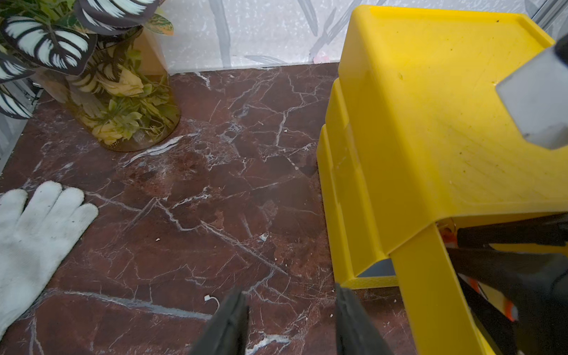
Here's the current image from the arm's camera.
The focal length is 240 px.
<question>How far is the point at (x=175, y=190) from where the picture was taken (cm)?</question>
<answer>About 36.4 cm.</answer>
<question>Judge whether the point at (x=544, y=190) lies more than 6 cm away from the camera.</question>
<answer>Yes.</answer>
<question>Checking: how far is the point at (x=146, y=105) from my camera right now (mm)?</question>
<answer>About 362 mm.</answer>
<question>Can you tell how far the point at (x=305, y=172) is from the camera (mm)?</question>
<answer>About 392 mm.</answer>
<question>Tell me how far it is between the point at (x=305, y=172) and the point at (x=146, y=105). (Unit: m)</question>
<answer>About 0.264 m.</answer>
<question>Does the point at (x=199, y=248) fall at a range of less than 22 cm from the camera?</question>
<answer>No.</answer>
